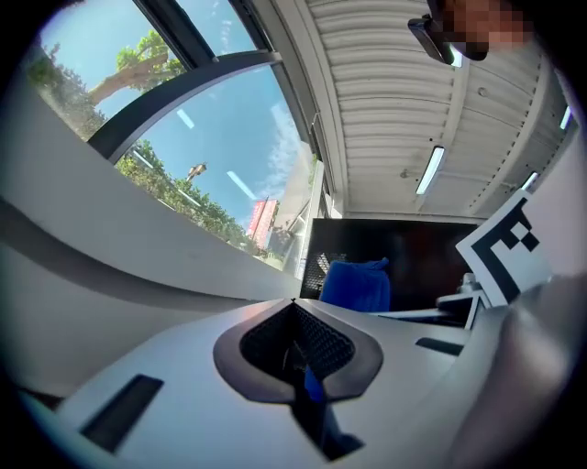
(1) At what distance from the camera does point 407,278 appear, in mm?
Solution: 169 millimeters
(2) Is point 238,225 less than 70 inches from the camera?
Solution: yes
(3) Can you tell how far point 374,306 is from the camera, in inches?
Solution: 4.9 inches
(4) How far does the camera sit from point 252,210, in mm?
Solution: 1014 millimeters
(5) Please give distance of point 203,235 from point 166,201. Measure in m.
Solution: 0.492 meters
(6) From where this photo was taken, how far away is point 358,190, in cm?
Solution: 331.9 centimeters
